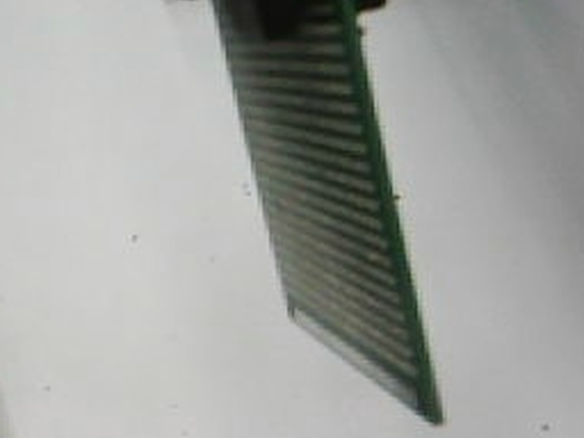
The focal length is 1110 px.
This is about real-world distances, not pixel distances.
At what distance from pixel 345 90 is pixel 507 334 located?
21.0 centimetres

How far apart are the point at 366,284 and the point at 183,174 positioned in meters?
0.21

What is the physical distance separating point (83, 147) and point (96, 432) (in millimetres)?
92

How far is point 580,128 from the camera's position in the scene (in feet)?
1.16

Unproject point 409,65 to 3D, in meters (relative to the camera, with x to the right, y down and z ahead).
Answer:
(0.038, -0.049, 0.363)

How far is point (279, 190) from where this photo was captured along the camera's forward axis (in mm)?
157

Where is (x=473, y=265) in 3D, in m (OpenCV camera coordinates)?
(0.053, 0.014, 0.332)

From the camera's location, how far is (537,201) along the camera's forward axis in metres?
0.34

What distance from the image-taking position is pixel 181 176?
34.3cm

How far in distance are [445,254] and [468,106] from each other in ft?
0.17

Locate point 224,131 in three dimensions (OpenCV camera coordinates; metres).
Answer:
(-0.021, -0.027, 0.351)

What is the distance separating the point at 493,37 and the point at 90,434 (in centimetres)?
18.0

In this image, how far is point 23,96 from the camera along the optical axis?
0.35m

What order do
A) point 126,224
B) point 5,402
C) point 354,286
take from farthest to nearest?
point 126,224 > point 5,402 > point 354,286

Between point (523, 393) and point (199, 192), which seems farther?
point (199, 192)

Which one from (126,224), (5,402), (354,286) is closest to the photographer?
(354,286)

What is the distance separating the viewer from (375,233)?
0.431 feet

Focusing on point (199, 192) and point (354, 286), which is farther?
point (199, 192)

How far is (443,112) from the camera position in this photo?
355 mm

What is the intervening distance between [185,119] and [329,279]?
0.684 ft

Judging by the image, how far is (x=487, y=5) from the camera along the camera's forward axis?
37.4 centimetres

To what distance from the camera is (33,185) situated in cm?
34.0
